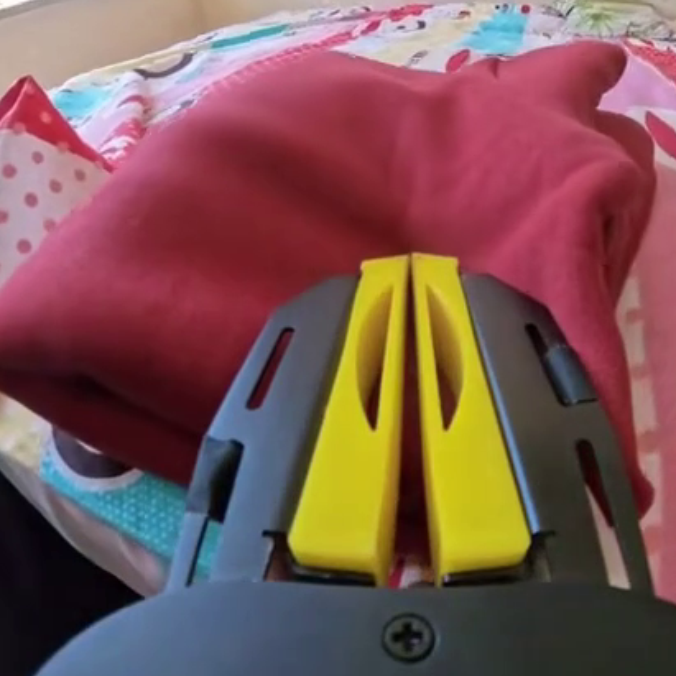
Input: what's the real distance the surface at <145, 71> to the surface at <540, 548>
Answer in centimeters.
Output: The segment joining the surface at <145, 71> and the surface at <540, 548> has a length of 99.7 cm.
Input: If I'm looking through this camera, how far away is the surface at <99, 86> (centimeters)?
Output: Seen from the camera, the surface at <99, 86> lies at a depth of 74.6 cm.
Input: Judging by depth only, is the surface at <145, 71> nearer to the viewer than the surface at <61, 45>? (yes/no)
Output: Yes
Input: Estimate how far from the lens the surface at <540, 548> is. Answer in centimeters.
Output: The picture puts the surface at <540, 548> at a depth of 6.1 cm.
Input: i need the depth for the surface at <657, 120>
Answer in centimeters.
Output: The camera is separated from the surface at <657, 120> by 31.8 cm.
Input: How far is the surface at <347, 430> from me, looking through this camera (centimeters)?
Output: The z-distance from the camera to the surface at <347, 430> is 7.9 cm.
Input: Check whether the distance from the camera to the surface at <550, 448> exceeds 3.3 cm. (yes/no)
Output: Yes
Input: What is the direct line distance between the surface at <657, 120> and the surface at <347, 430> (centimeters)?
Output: The distance separating the surface at <657, 120> and the surface at <347, 430> is roughly 42.5 cm.
